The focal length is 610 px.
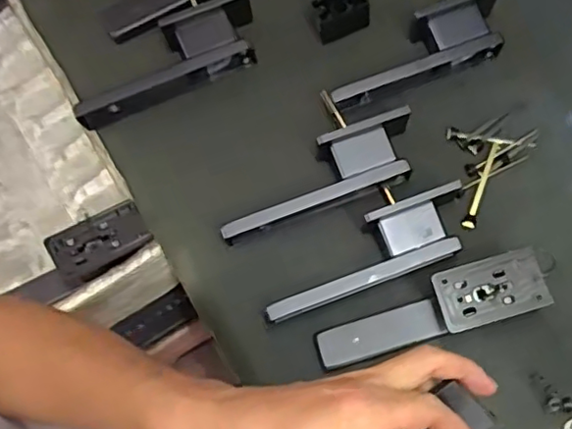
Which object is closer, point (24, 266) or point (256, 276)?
point (256, 276)

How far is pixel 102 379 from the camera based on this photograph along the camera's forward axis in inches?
15.23

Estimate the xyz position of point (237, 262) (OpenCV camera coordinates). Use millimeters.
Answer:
(-40, 43, 544)

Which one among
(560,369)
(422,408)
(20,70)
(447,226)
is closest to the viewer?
(422,408)

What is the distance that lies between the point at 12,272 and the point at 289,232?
297 mm

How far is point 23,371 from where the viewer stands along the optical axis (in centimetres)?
42.3

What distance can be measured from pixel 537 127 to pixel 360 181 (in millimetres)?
182

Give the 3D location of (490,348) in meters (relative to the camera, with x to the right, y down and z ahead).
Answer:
(0.163, 0.107, 0.461)

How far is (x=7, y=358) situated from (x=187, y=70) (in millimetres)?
289

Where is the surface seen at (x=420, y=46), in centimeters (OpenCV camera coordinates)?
(13.0, -16.1, 57.9)

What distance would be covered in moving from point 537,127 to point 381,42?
17.0cm

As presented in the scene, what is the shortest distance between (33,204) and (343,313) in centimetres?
36.6

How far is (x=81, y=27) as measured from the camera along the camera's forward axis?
2.075ft

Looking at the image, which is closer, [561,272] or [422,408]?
[422,408]

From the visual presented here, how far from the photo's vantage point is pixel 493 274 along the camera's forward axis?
1.485 feet

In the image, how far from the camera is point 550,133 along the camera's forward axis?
1.777 ft

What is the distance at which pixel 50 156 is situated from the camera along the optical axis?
2.236ft

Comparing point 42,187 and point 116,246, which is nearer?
point 116,246

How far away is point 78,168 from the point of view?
0.672 metres

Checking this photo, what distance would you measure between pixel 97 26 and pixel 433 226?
0.379 m

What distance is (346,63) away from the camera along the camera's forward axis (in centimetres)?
59.1

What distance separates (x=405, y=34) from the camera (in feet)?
1.902

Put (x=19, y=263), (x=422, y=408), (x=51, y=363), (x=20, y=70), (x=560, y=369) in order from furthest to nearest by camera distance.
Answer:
(x=20, y=70) > (x=19, y=263) > (x=560, y=369) > (x=51, y=363) > (x=422, y=408)
